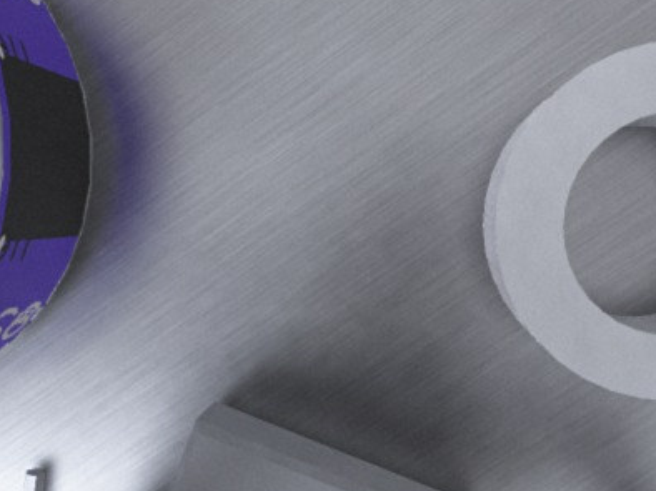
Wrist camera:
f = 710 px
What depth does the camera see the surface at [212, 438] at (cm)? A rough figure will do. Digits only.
11
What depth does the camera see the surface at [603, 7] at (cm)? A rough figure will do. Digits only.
12
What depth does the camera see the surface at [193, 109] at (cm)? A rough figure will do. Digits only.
13
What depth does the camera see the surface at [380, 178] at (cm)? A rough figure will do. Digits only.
12
